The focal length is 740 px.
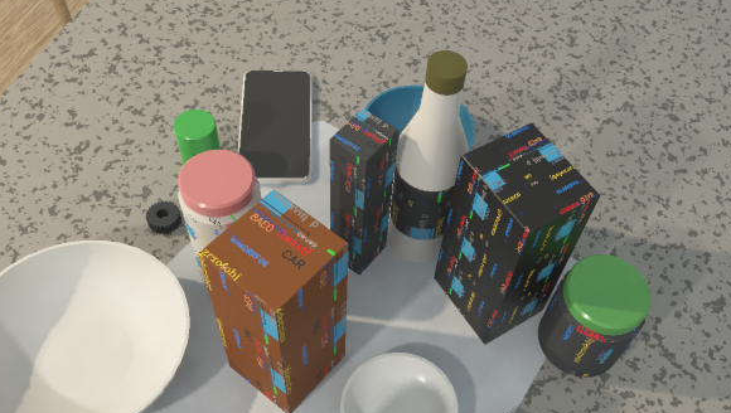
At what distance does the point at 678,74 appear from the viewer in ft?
2.92

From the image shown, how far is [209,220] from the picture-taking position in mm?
588

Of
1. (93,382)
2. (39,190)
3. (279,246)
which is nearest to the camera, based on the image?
(279,246)

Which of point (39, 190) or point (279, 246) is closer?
point (279, 246)

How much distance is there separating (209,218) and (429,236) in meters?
0.20

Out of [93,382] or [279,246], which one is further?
[93,382]

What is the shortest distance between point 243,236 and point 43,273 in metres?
0.25

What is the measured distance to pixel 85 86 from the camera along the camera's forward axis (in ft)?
2.74

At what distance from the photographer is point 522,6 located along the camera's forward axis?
0.95 meters

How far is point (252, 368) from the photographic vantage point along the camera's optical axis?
1.964 feet

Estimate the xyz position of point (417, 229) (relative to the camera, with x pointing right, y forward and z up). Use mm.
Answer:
(48, 671, -21)

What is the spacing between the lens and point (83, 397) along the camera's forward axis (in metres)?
0.62

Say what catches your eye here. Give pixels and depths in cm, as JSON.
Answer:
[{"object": "gear", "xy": [161, 212], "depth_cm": 73.0}, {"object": "bowl", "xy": [69, 343], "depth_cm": 65.1}, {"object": "phone", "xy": [277, 125], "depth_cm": 80.2}]

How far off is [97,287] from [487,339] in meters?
0.35

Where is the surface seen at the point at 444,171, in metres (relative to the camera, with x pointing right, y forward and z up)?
(0.065, 0.604, 0.028)

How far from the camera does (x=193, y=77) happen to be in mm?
849

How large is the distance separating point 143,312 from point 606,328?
399mm

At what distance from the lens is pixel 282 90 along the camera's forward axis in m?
0.83
